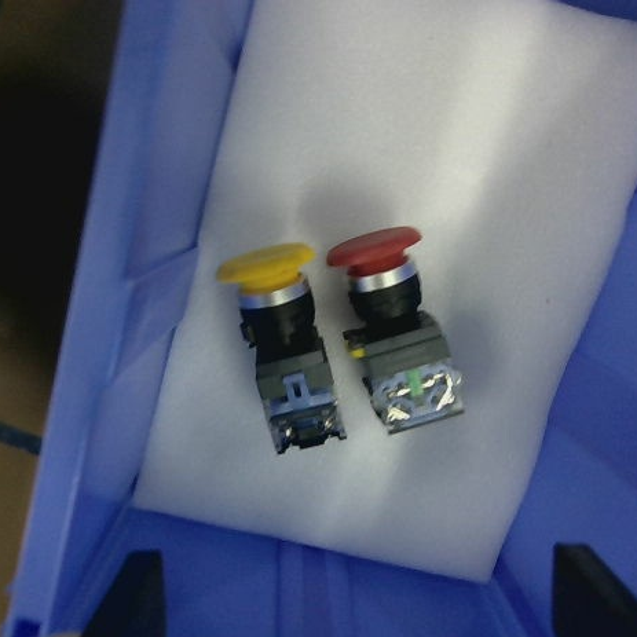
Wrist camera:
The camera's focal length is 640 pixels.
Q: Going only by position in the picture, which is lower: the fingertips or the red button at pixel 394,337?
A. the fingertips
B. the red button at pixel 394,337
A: A
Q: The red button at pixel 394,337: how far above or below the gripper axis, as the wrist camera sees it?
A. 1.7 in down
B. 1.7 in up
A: B
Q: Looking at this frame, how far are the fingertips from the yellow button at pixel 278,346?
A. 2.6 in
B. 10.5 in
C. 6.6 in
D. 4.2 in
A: D
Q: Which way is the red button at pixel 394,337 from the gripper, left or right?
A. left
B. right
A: B
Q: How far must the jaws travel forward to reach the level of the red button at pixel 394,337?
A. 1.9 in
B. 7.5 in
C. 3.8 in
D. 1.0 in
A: C
